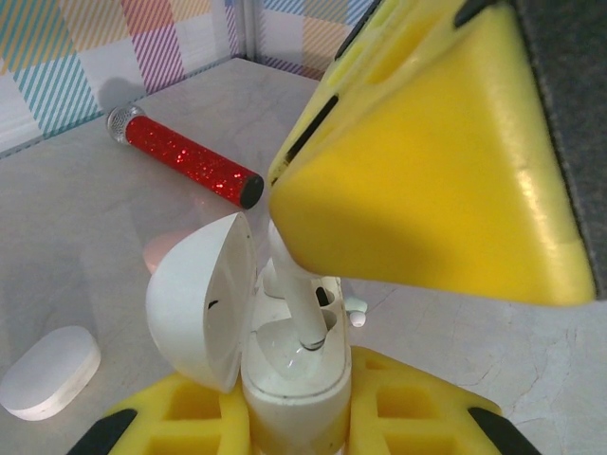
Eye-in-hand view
Depth of the white charging case at column 294, row 389 from the viewer? 6 cm
Need the farther of the spot at column 302, row 316 and the spot at column 466, row 340 from the camera. The spot at column 466, row 340
How far away from the viewer does the spot at column 138, row 314 sit? 30 cm
How much farther away does the spot at column 213, row 163 sit than the spot at column 321, row 300? 31 cm
Is the distance from the camera to the spot at column 119, row 213 greater than the distance to the spot at column 156, row 33? (yes/no) No
